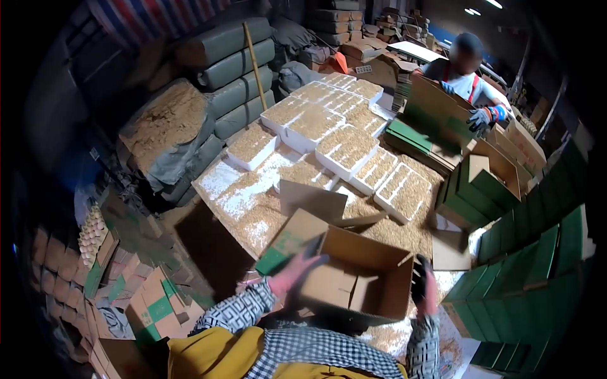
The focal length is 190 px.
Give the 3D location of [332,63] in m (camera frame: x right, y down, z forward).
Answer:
(0.495, -2.415, 2.925)

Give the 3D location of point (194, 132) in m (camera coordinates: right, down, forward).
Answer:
(-0.776, -0.438, 1.140)

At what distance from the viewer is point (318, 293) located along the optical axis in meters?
0.521

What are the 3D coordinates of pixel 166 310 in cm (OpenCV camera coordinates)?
(-68.7, 57.0, 64.1)

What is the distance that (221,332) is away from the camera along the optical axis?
0.265m

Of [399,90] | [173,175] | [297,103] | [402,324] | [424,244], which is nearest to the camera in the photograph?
[402,324]

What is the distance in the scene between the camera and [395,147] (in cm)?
91.7

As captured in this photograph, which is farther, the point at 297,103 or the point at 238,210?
the point at 297,103

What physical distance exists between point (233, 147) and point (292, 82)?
1.556 meters

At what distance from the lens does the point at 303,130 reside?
2.759 feet

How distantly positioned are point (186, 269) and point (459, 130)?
1.821 m

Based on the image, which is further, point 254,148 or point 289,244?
point 254,148

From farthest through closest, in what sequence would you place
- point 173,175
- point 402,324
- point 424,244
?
point 173,175
point 424,244
point 402,324

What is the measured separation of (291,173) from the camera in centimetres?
80.3

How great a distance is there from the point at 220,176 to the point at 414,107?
106.2 cm

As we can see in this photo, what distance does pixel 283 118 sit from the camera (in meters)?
0.901

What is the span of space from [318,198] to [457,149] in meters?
0.854

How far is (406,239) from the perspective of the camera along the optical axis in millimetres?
678

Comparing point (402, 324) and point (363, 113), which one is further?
point (363, 113)

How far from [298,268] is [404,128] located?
2.845ft

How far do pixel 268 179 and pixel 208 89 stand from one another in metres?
1.017

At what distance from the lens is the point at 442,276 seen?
601mm

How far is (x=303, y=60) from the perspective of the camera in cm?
268.3
